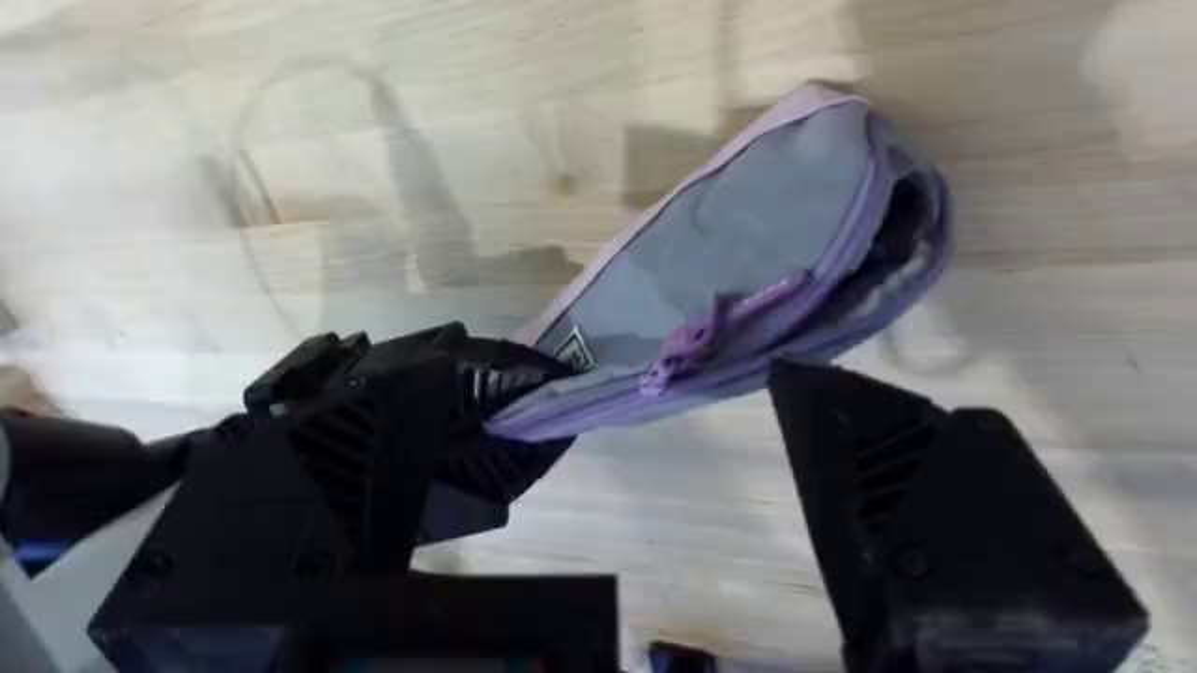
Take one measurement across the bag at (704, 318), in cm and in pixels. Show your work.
Real span ~ 16.5 cm
Edge pixels: (562, 437), (909, 150)
Span in the image = sqrt((909 - 562)**2 + (437 - 150)**2) = 450 px
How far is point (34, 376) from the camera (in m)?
0.622
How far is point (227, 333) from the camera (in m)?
0.487
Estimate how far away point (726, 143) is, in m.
0.293
